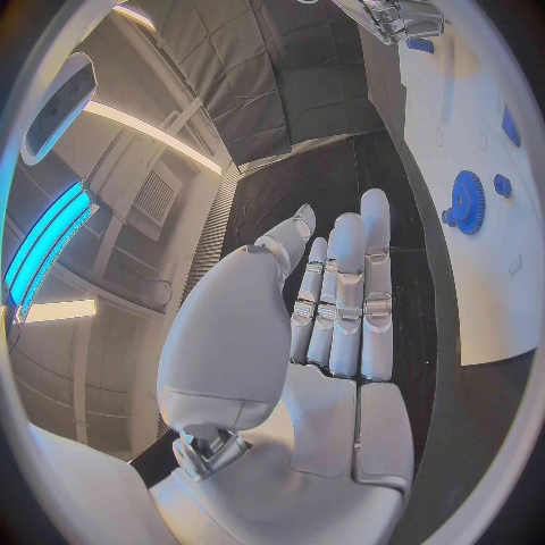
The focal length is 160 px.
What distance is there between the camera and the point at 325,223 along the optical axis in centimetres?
82.2

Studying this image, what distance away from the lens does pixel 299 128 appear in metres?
1.041

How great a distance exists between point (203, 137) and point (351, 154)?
2.534 m

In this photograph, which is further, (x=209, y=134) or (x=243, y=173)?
(x=209, y=134)

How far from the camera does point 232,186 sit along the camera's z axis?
150.0 cm

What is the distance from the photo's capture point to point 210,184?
1.888m

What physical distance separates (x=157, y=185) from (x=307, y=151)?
177.5cm

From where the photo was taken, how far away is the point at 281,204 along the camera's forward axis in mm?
1029

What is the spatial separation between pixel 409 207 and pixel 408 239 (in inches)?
6.24

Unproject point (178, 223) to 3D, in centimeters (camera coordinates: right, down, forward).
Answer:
(-125.1, -52.8, 173.0)

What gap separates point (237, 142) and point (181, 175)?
1145 millimetres

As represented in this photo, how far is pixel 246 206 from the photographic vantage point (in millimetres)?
1225

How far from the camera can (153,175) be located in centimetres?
140.9

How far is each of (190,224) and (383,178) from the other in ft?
6.431

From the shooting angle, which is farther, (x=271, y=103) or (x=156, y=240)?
(x=156, y=240)

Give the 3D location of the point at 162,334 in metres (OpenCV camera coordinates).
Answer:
(-1.121, 0.485, 1.251)

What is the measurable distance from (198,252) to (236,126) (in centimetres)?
99.6

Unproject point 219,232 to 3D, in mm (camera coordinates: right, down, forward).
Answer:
(-492, -296, 1294)

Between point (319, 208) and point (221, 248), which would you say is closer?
point (319, 208)

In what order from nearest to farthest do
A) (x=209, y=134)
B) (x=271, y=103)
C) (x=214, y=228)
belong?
(x=271, y=103), (x=214, y=228), (x=209, y=134)

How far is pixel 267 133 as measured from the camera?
1.108 m

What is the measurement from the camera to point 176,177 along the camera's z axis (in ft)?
5.620

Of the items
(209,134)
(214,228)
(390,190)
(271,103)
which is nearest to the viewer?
(390,190)
